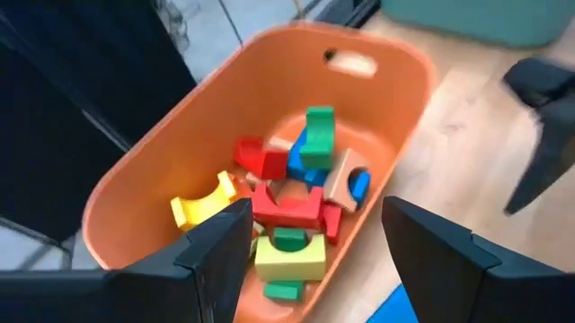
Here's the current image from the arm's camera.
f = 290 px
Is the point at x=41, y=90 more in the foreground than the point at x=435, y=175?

No

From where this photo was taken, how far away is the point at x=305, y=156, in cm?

28.4 cm

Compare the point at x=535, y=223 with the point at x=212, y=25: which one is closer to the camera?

The point at x=535, y=223

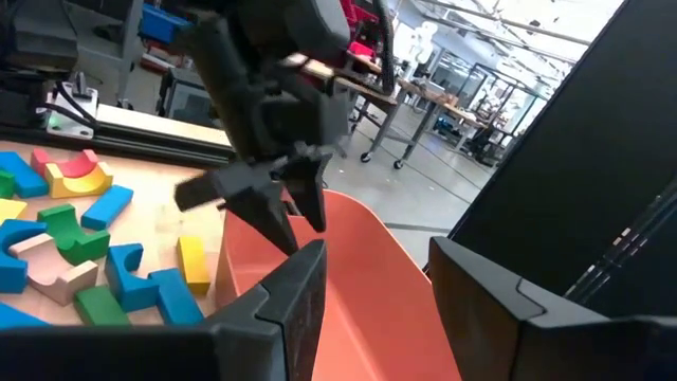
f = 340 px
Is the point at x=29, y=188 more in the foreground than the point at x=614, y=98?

Yes

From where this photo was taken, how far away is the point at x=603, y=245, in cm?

100.6 cm

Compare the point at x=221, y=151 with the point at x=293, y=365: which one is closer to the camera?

The point at x=293, y=365

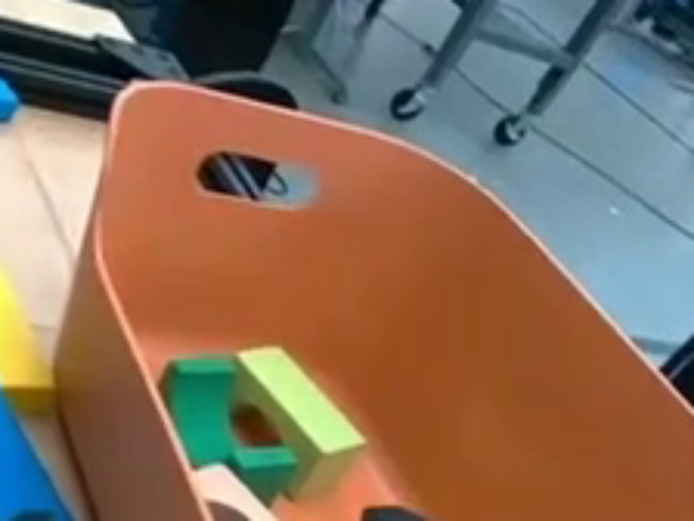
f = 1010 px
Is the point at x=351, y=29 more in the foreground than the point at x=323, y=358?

No

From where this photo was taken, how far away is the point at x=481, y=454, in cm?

42.1 cm

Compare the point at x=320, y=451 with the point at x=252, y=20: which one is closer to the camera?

The point at x=320, y=451

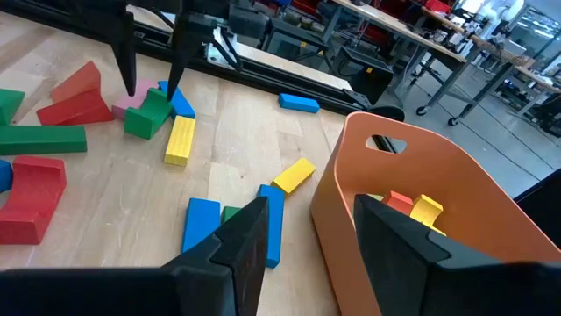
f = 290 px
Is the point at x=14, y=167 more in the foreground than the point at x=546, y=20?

Yes

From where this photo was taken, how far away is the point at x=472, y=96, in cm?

348.8 cm

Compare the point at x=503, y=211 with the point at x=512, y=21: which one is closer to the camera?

The point at x=503, y=211

